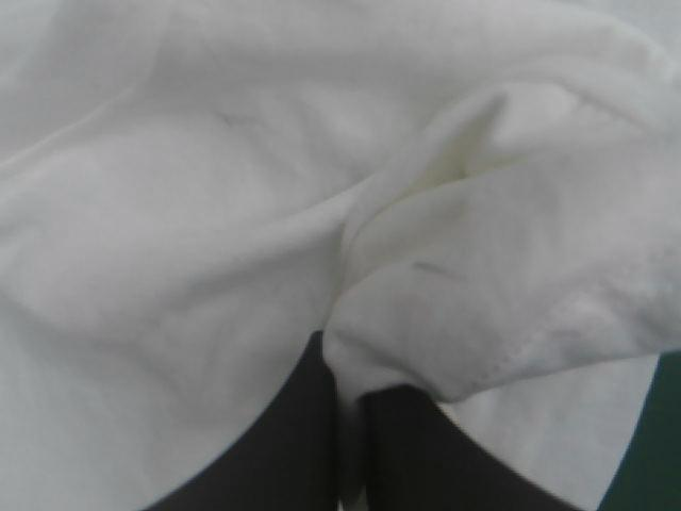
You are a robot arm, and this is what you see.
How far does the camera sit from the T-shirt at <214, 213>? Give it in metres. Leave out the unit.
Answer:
0.132
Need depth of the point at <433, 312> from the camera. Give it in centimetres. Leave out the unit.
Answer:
10.2
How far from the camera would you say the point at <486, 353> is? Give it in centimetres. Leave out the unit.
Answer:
10.2
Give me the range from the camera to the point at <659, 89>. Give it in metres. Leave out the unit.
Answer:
0.103
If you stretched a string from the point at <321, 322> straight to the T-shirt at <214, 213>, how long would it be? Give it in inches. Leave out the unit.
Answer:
1.5
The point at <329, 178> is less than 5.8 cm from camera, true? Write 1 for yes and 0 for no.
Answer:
0
